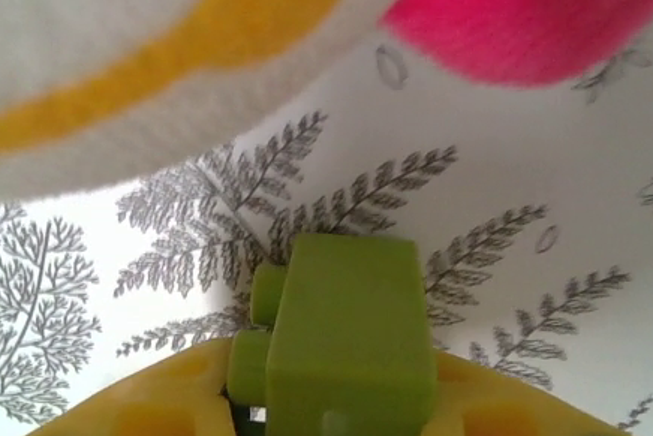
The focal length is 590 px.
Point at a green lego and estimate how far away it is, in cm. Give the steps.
Location: (342, 363)
Endpoints: (228, 377), (436, 377)
Size in pixels = 436 - 228 = 208 px
Real size ≈ 2.6 cm
Depth = focal length · real size / size in pixels = 590 · 2.6 / 208 = 7.4 cm
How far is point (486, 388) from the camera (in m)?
0.074
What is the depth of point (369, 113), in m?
0.089
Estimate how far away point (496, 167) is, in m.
0.091
